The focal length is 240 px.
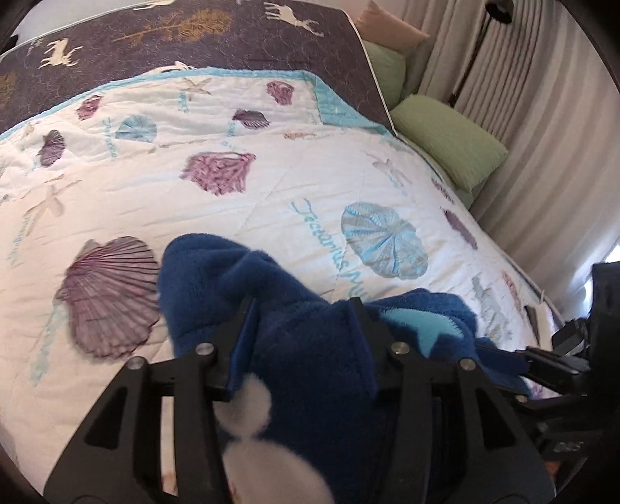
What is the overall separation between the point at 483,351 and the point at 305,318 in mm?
156

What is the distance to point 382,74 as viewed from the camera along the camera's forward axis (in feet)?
2.81

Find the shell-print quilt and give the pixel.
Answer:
(271, 185)

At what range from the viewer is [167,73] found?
44.9 cm

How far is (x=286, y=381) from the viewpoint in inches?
3.50

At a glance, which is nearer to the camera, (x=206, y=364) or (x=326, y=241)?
(x=206, y=364)

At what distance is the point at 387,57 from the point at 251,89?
0.78 meters

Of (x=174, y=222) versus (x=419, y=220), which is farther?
(x=419, y=220)

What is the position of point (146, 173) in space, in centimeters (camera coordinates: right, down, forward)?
(-19.5, -9.1, 24.8)

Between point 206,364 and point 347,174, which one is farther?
point 347,174

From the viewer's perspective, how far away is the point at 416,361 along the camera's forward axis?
6.6 centimetres

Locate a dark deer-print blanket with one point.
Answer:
(233, 43)

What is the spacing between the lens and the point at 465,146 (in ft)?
2.29

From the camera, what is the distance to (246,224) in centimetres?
21.9

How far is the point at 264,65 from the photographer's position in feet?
1.95

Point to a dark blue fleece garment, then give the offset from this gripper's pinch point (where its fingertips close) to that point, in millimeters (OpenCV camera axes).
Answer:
(202,279), offset (-55, -16, -4)

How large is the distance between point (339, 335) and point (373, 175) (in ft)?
1.08

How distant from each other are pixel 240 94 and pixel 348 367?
0.65 meters

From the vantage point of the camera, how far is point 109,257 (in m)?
0.16

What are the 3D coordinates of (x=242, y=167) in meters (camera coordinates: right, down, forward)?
(-0.072, -0.099, 0.283)
